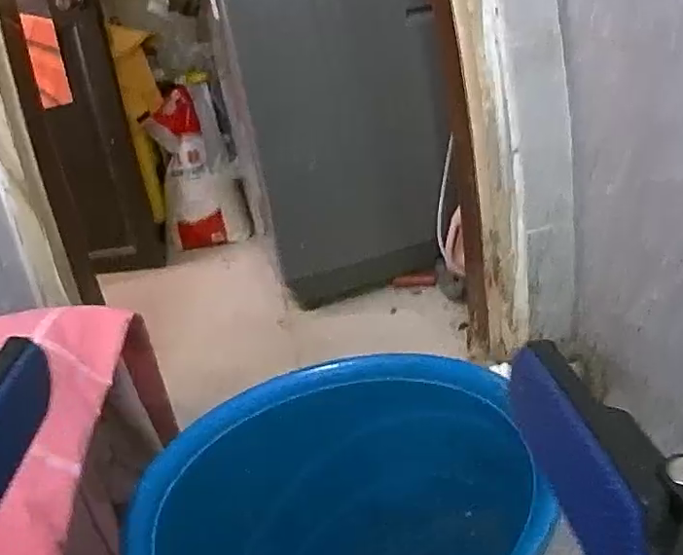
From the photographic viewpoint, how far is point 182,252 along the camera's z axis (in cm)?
177.0

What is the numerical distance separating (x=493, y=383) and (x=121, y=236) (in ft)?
4.823

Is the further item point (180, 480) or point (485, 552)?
point (485, 552)

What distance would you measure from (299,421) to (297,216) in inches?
32.39

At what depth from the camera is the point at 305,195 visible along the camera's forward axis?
1.234 m

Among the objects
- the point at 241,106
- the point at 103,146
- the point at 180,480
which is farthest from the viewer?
the point at 103,146

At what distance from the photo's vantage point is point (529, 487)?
0.348 meters

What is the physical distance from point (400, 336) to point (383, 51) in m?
0.577

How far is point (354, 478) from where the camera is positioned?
0.494 metres

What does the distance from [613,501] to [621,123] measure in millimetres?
759

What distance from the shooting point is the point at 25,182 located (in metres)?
0.773

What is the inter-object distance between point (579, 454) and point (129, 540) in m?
0.316

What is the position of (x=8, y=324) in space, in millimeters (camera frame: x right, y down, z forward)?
(-265, 47, 430)

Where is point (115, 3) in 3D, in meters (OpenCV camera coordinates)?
(-0.688, -0.826, 1.597)

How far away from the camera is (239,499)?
0.446 m

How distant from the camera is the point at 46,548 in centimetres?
23.9

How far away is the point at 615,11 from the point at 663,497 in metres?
0.738

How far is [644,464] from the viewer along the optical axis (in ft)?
0.274

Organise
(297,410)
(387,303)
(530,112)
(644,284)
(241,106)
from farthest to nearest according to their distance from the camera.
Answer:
(387,303), (241,106), (530,112), (644,284), (297,410)

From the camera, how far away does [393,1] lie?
110.8 centimetres

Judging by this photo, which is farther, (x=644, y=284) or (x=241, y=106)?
(x=241, y=106)

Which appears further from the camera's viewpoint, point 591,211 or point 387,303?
point 387,303

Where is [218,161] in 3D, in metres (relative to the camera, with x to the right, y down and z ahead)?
(-0.360, -0.338, 1.705)
